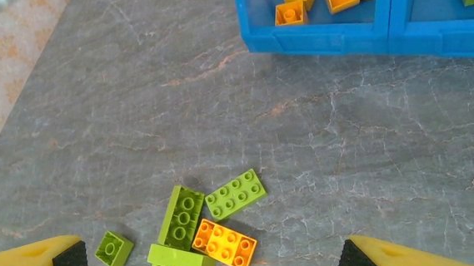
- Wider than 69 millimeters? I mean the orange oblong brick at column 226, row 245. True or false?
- False.
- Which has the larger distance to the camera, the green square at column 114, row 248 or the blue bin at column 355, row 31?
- The green square.
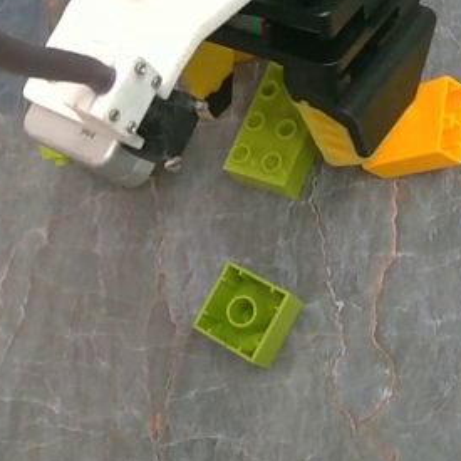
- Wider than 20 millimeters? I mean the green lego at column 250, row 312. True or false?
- True.
